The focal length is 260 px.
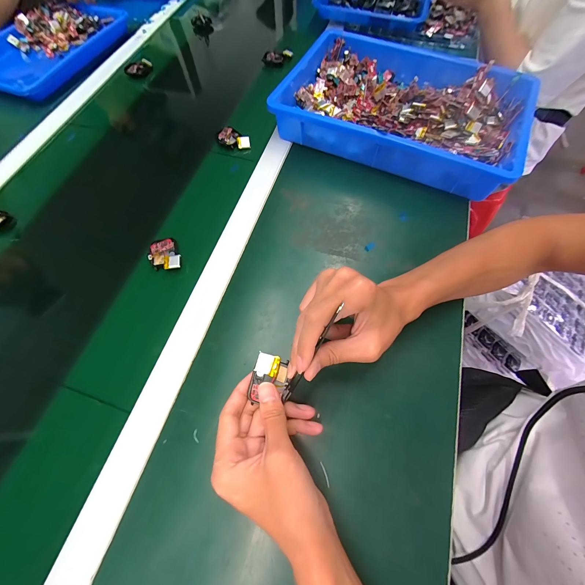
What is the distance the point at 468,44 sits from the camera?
1.858 feet

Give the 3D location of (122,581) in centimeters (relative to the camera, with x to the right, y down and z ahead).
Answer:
(-15.2, 26.0, 23.6)

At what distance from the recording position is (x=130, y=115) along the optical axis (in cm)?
104.0

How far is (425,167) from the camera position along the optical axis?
378mm

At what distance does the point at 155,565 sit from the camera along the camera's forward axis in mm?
238

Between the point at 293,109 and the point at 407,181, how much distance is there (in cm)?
20.6

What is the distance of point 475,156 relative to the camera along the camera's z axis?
0.397 meters

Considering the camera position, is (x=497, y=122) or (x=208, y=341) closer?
(x=208, y=341)

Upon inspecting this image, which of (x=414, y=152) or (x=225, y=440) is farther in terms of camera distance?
(x=414, y=152)

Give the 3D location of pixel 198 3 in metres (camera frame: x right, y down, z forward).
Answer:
(-0.337, -1.032, 0.940)

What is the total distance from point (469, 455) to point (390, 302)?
0.300 meters

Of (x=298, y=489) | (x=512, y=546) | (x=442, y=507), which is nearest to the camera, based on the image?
(x=298, y=489)

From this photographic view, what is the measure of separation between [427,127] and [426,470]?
0.490 meters

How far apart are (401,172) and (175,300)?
534mm

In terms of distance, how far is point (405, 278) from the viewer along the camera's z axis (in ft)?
0.985

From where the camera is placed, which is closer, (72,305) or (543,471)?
(543,471)

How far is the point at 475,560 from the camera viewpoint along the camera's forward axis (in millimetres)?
321

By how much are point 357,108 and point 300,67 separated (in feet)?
0.479

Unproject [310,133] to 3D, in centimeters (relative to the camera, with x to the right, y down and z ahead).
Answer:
(2.9, -25.1, 41.5)

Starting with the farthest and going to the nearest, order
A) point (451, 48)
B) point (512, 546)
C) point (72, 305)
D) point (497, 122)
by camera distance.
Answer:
1. point (72, 305)
2. point (451, 48)
3. point (497, 122)
4. point (512, 546)

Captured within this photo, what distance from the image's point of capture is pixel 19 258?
0.796m

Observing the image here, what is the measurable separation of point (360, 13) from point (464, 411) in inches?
30.95

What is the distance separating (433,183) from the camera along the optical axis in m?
0.398
